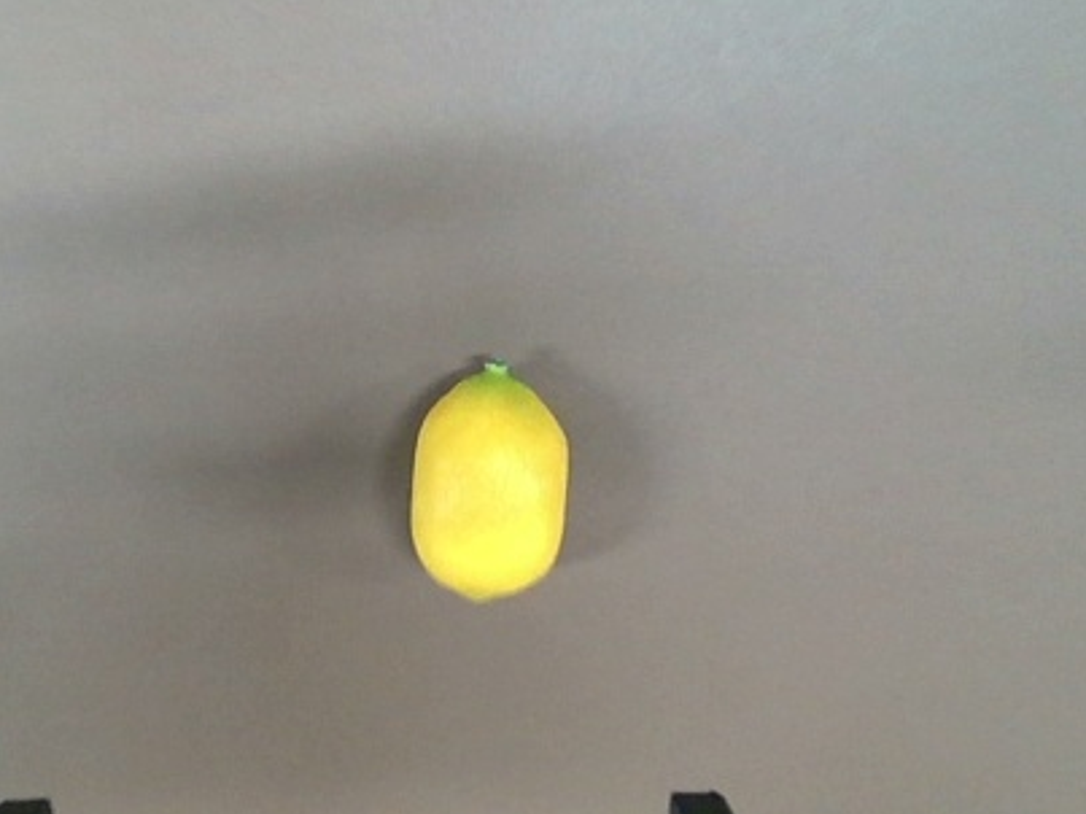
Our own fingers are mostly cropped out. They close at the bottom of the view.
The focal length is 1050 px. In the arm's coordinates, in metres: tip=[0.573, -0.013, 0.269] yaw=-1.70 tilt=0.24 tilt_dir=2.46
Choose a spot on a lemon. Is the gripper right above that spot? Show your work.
Lemon: pixel (491, 446)
Going straight down, the gripper lands at: (479, 390)
Offset right in the image ≈ 0.006 m
Offset up in the image ≈ -0.016 m
Image right, in the arm's axes = (cos(yaw), sin(yaw)) = (cos(-1.70), sin(-1.70)) = (-0.129, -0.992)
Image up, in the arm's axes = (-sin(yaw), cos(yaw)) = (0.992, -0.129)
Move = offset right × image right + offset up × image up = 0.006 × (-0.129, -0.992) + (-0.016) × (0.992, -0.129) = (-0.017, -0.004) m
Goal = tip + move = (0.573, -0.013) + (-0.017, -0.004) = (0.556, -0.017) m
Distance to move = √((-0.017)² + (-0.004)²) = 0.017 m
Lined up (within 0.02 m)? 0.017 < 0.02, so yes
